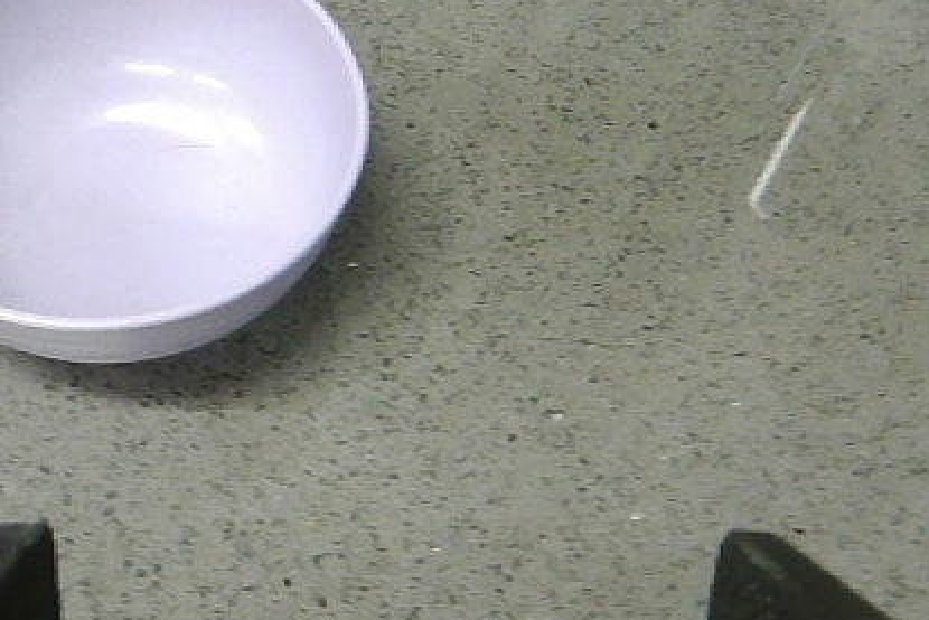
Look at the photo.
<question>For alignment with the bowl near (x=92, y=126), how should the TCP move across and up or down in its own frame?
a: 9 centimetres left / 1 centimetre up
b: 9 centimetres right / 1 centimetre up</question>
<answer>a</answer>
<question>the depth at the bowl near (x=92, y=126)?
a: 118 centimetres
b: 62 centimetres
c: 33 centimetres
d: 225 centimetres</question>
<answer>c</answer>
